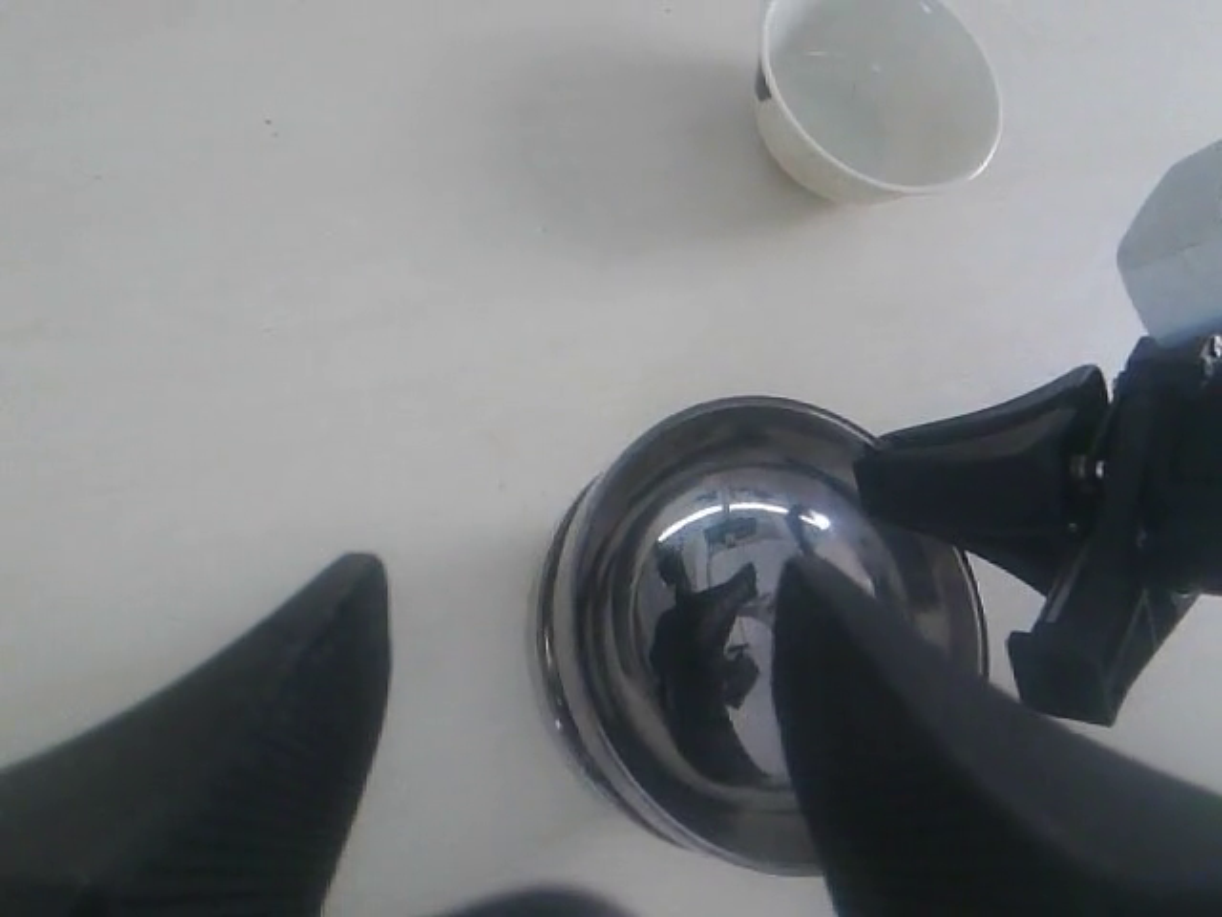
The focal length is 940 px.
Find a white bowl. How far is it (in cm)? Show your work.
Location: (875, 90)
Edges: (757, 101), (999, 101)
Size in pixels = 999 - 757 = 242 px
True size ~ 11.8 cm
Distance from the camera = focal length * true size / size in pixels = 940 * 11.8 / 242 = 45.8 cm
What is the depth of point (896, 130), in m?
0.476
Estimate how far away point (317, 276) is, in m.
0.386
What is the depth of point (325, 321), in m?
0.380
